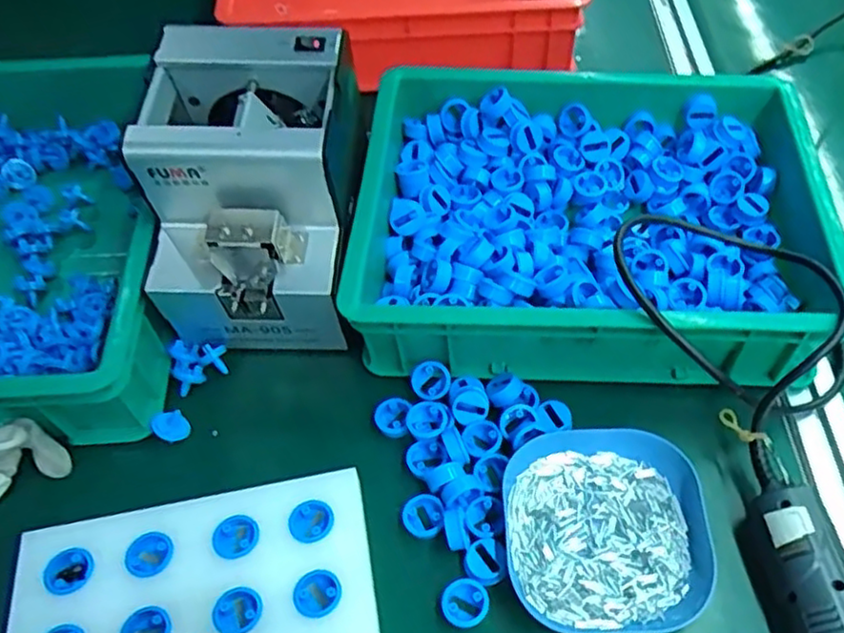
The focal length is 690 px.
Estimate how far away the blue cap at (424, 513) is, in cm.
43.2
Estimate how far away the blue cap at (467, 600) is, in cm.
40.6
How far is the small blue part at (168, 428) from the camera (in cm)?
46.9
